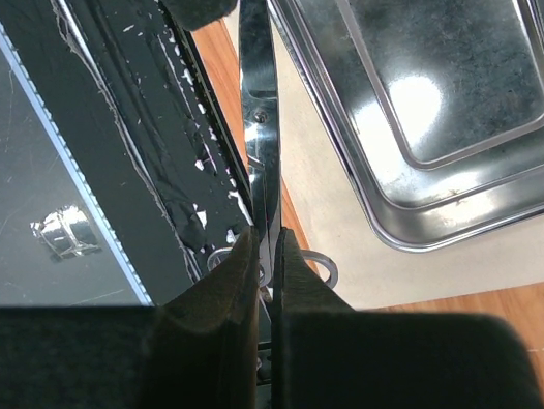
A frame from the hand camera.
### What's the z-distance of the spot at x=29, y=233 from the camera? A rough figure will do.
36 centimetres.

### What's the z-distance of the spot at x=318, y=56 from the camera? A rough figure will do.
25 centimetres.

### What's the z-distance of the spot at x=409, y=169 from the camera? A rough figure will do.
27 centimetres.

### What's the z-distance of the spot at x=428, y=127 from the camera? A rough figure will do.
25 centimetres.

### What's the z-distance of the spot at x=49, y=40 from the camera? A rough figure will do.
28 centimetres.

### What's the z-distance of the spot at x=257, y=168 from the camera? A rough figure will do.
12 centimetres.

### distance the spot at x=257, y=168 and the spot at x=387, y=149
A rough figure will do.
17 centimetres.

### I want to know how far the spot at x=387, y=149 is from the camera. A rough figure will do.
26 centimetres.

